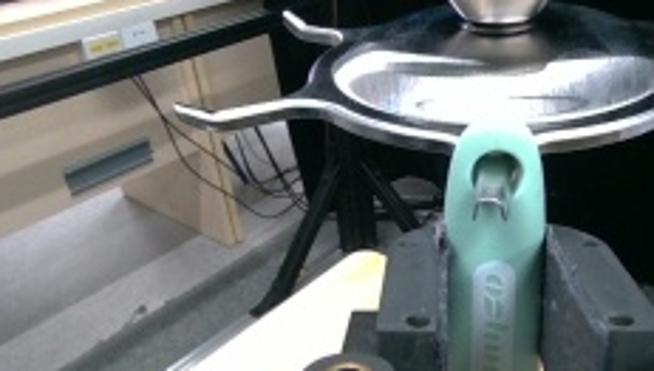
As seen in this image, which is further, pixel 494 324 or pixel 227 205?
pixel 227 205

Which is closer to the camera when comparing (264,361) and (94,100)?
(264,361)

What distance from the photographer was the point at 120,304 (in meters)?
1.68

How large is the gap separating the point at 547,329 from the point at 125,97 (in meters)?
1.56

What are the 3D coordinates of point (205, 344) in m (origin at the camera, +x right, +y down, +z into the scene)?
(-0.288, 0.385, 1.522)

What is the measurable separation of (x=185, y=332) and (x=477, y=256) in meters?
1.55

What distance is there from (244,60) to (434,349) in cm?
176.7

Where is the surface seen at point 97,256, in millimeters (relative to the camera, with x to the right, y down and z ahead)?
(-649, 210, 1891)

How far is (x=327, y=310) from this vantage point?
0.66 meters

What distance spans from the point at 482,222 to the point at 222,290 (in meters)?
1.65

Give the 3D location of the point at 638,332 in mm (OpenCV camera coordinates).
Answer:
(38, 18, 70)

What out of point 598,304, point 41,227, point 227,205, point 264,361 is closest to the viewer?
point 598,304

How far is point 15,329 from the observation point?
5.353 ft

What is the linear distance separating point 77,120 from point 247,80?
484 mm

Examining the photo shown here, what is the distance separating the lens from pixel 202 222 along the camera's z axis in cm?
193.9

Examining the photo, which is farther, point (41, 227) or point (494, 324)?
point (41, 227)

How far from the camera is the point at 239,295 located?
5.470 feet

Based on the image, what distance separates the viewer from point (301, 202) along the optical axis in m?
2.05

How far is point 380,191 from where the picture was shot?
1.68m

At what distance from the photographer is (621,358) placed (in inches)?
2.77

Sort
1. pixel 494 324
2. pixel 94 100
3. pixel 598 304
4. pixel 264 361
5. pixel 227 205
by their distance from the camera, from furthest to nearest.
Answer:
pixel 227 205
pixel 94 100
pixel 264 361
pixel 494 324
pixel 598 304

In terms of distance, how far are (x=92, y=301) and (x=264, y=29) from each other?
85.7cm

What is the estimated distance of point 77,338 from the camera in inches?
62.30
